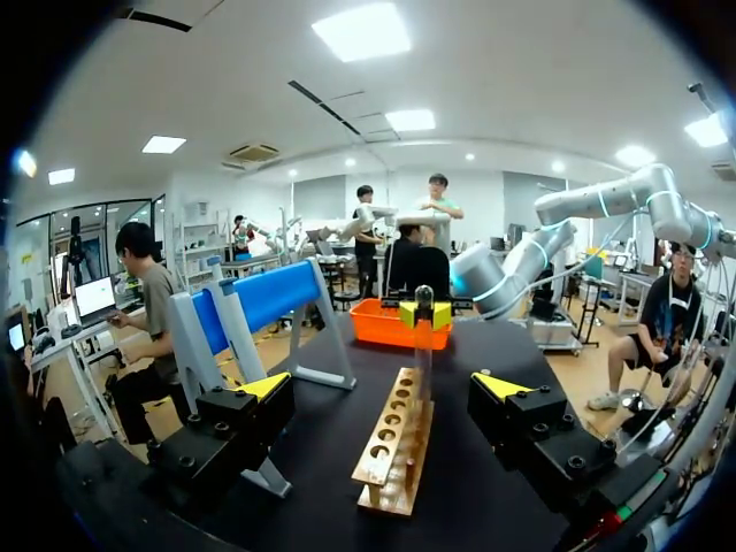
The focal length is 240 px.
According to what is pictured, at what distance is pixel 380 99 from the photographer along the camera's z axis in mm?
2144

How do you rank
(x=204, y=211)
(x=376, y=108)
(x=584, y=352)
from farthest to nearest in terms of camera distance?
(x=204, y=211) > (x=376, y=108) > (x=584, y=352)

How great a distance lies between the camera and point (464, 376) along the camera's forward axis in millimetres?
515

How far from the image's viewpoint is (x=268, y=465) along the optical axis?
0.22 metres

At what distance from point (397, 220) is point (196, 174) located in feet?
13.87

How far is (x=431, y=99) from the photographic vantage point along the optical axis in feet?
6.91

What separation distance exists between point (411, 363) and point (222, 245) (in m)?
4.94

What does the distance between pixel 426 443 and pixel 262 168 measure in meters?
5.14

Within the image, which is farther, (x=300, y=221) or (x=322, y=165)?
(x=322, y=165)

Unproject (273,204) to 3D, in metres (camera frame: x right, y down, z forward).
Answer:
(-2.720, -2.138, 5.539)

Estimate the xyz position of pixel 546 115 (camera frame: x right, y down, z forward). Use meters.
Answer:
(2.023, -2.097, 1.871)

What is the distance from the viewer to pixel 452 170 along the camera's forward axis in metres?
4.76

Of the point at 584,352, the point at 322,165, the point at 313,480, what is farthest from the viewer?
the point at 322,165

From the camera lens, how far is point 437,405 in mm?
426

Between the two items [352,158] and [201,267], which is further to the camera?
[352,158]

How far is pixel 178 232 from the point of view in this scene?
3.22 meters

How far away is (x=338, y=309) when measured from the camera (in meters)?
3.16

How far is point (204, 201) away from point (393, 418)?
4.95 m

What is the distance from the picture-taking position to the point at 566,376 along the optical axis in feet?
4.93

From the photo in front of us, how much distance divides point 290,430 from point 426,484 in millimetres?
242

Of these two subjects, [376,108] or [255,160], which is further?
[255,160]

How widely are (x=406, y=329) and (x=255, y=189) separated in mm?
5769

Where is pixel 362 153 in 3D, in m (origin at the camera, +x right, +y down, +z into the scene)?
(-0.310, -2.422, 3.918)
